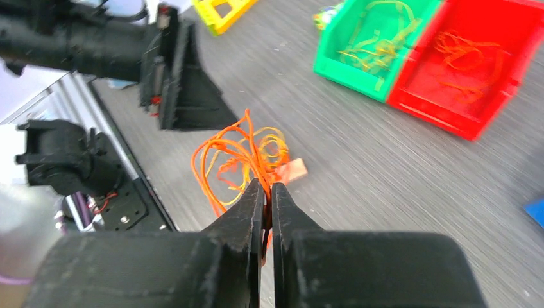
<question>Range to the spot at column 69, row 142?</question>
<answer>about 0.359 metres</answer>
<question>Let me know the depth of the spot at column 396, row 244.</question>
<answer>about 0.034 metres</answer>
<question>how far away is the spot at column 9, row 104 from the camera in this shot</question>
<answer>about 0.578 metres</answer>
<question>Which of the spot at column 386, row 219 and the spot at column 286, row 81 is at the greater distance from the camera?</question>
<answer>the spot at column 286, row 81</answer>
